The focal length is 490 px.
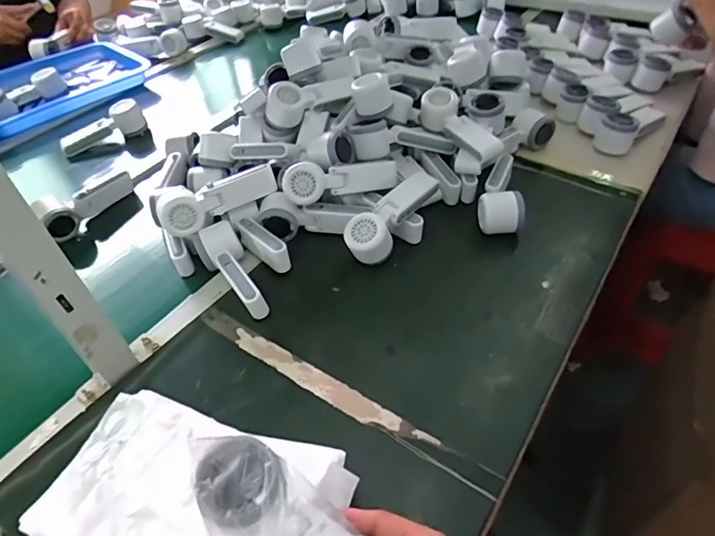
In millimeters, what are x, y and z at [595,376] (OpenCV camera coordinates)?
(679, 308, 1407)

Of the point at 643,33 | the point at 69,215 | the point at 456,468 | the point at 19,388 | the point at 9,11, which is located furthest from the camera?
the point at 9,11

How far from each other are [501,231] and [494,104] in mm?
228

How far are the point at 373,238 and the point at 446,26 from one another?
1.767 ft

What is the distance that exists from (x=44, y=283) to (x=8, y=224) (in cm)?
6.4

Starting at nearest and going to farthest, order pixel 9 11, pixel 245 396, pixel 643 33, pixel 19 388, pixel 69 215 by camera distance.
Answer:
pixel 245 396, pixel 19 388, pixel 69 215, pixel 643 33, pixel 9 11

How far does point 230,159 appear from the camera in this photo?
2.526ft

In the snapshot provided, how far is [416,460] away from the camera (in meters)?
0.49

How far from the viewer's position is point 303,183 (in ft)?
2.21

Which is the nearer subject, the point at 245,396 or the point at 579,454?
the point at 245,396

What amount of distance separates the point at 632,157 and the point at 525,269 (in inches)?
12.54

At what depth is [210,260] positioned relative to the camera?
66.5 centimetres

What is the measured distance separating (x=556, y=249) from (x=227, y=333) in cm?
45.7

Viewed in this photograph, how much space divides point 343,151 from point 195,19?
873mm

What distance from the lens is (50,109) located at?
3.624ft

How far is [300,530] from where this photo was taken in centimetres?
32.1

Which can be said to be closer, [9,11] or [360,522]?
[360,522]

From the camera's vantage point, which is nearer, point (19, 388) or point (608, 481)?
point (19, 388)

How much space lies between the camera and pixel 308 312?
24.48 inches

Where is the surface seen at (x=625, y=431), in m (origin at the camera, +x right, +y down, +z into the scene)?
(0.584, 0.356, 1.076)

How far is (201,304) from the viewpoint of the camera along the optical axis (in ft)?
2.12

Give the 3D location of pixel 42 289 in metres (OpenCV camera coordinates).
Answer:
(-0.286, 0.019, 0.447)

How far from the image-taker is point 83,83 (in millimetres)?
1170
